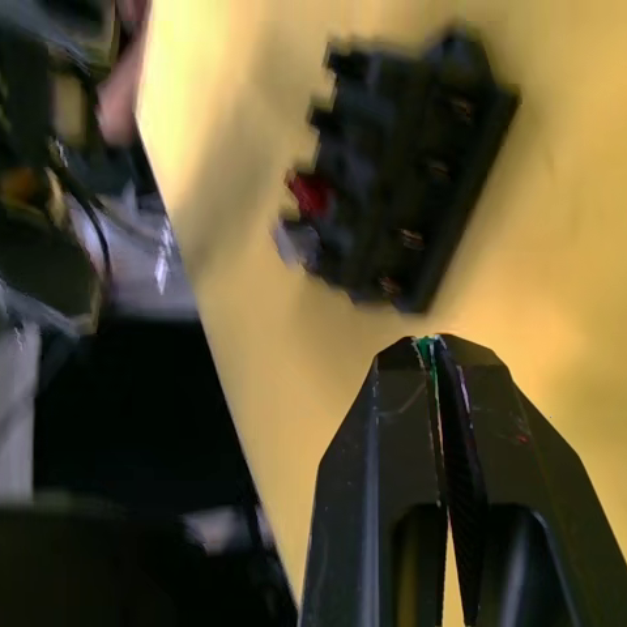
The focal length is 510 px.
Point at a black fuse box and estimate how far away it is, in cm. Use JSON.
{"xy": [413, 129], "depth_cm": 12.7}
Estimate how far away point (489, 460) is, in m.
0.063
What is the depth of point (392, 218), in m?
0.137
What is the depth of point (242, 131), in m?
0.275
